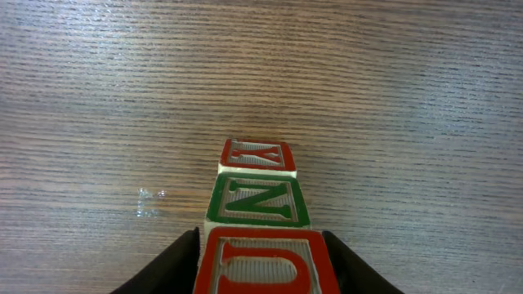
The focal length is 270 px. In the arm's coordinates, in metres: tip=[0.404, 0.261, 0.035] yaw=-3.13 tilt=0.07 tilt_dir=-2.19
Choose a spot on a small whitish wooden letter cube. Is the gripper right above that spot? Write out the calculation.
Small whitish wooden letter cube: pixel (257, 200)
Going straight down, the gripper lands at: (255, 182)
Offset right in the picture: about -0.001 m
Offset up in the picture: about 0.021 m, after correcting for the viewing angle (in raw pixels, the point is below the landing spot)
Picture right, in the arm's axes = (cos(yaw), sin(yaw)) = (cos(-3.13), sin(-3.13)) = (-1.000, -0.012)
Picture up, in the arm's axes = (-sin(yaw), cos(yaw)) = (0.012, -1.000)
Move = offset right * picture right + offset up * picture up = -0.001 * (-1.000, -0.012) + 0.021 * (0.012, -1.000) = (0.001, -0.021) m
New position = tip + move = (0.404, 0.261) + (0.001, -0.021) = (0.405, 0.240) m
Length of the move = sqrt(0.001^2 + (-0.021)^2) = 0.021 m
Lined up (within 0.02 m)? 0.021 >= 0.02, so no
